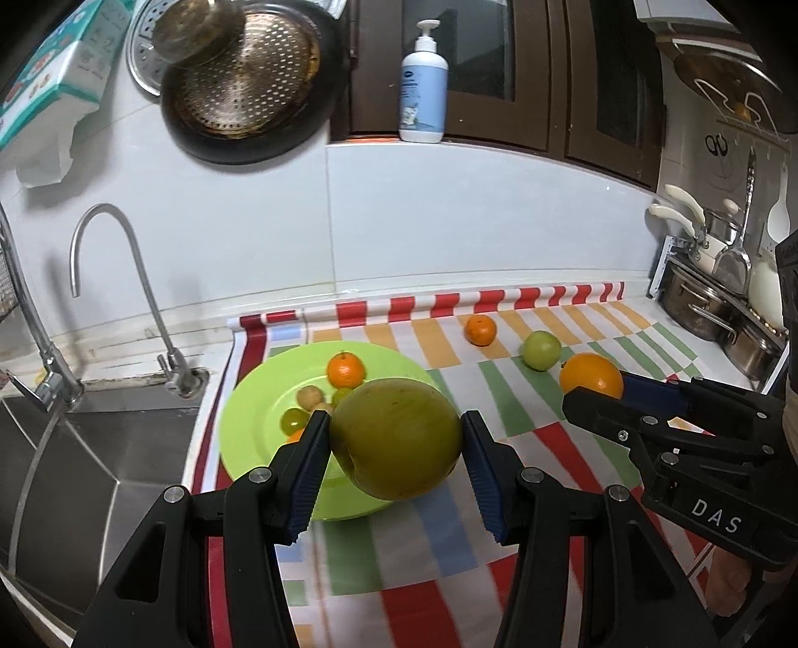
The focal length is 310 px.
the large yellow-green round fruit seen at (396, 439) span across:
0.048m.
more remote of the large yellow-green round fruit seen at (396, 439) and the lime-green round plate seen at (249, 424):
The lime-green round plate.
